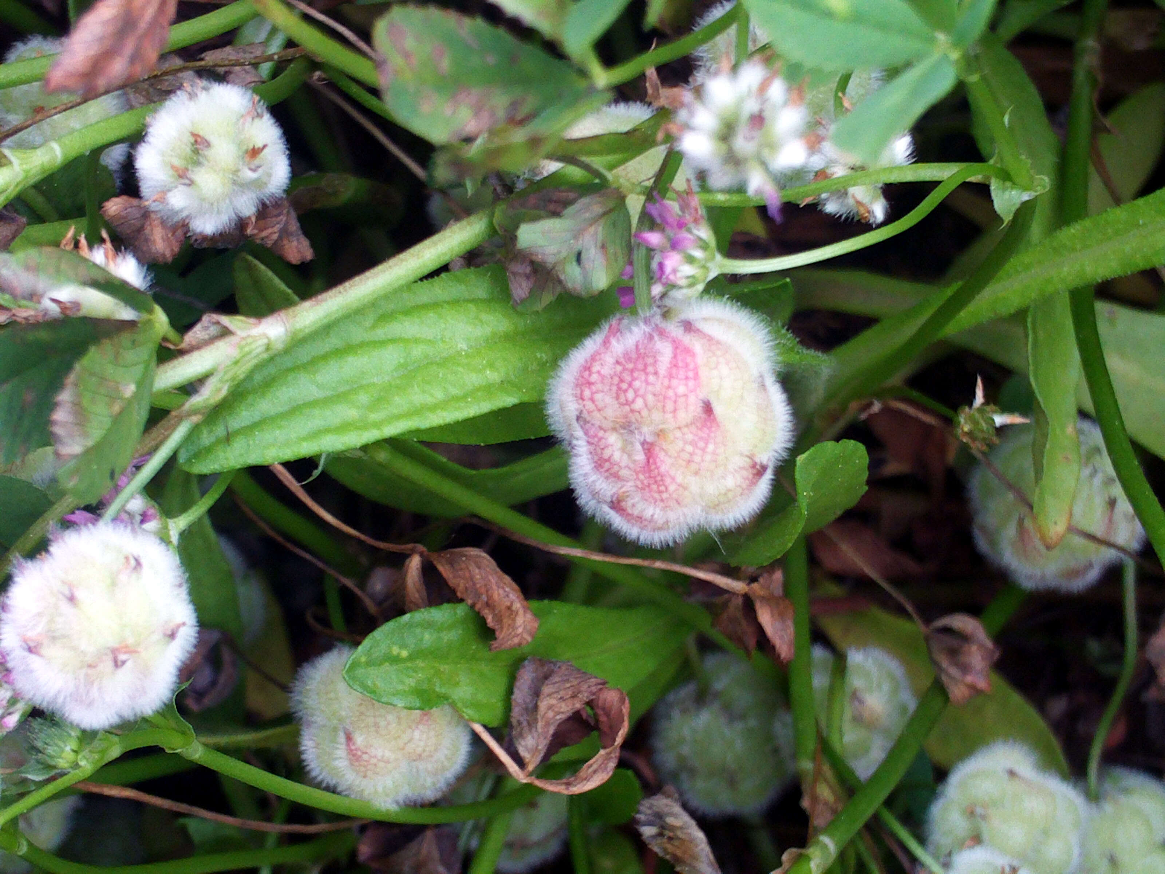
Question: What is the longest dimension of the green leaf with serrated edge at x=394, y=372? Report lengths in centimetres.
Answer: 2.5 cm.

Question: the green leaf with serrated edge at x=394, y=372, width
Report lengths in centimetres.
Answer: 0.7 cm.

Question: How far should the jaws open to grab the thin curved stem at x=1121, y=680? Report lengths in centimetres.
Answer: 0.1 cm.

